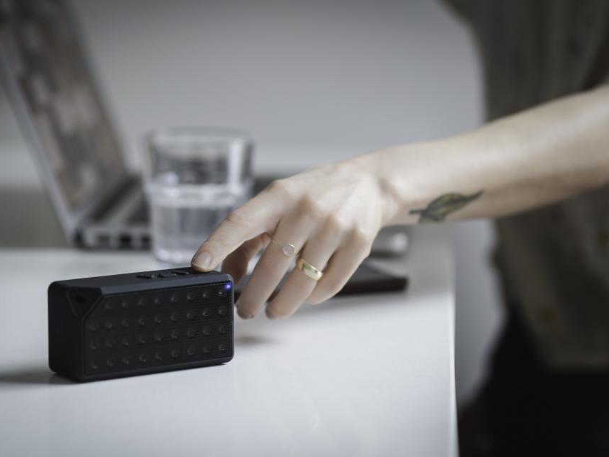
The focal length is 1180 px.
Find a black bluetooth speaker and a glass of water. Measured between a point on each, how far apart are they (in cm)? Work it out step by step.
Black bluetooth speaker: at (140, 323), depth ≈ 72.8 cm
Glass of water: at (193, 186), depth ≈ 103.5 cm
Difference across the image ≈ 9.7 cm
Depth difference = 103.5 - 72.8 = 30.7 cm
Straight-line distance = sqrt(difference across the image^2 + depth difference^2) = sqrt(9.7^2 + 30.7^2) = 32.2 cm
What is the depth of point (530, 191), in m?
0.958
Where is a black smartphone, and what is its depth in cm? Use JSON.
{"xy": [359, 282], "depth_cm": 91.3}
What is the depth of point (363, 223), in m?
0.821
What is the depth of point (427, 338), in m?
0.816
